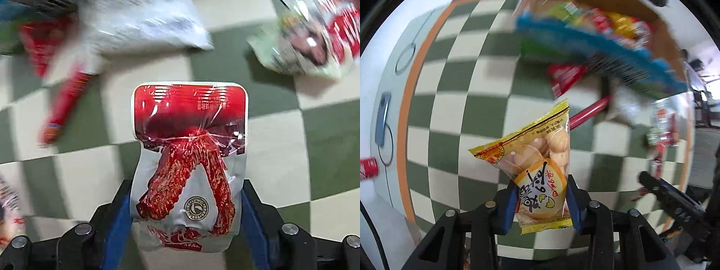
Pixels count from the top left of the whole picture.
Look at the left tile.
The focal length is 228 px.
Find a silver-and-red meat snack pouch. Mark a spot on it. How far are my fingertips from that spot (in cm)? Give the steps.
Where the fingertips would meet: at (187, 188), depth ~ 12.9 cm
Silver-and-red meat snack pouch: at (189, 164), depth ~ 10.5 cm
Ahead = object depth - fingertip depth = 10.5 - 12.9 = -2.4 cm
Right of the fingertips ~ 0.1 cm
Down from the fingertips ~ -1.9 cm
Distance = sqrt(ahead**2 + right**2 + down**2) = sqrt((-2.4)**2 + 0.1**2 + (-1.9)**2) = 3.1 cm
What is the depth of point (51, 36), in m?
0.198
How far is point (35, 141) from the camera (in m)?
0.226
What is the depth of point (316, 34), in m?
0.139
